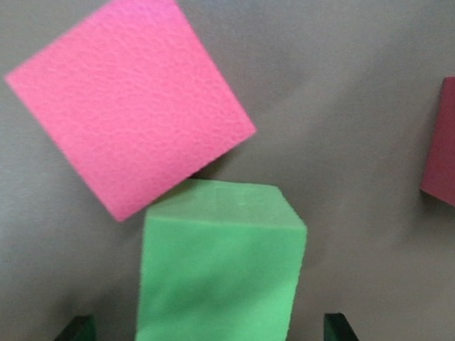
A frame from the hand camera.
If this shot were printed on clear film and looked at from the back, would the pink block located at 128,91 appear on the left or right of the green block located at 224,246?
right
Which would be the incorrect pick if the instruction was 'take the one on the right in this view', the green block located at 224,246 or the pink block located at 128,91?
the pink block
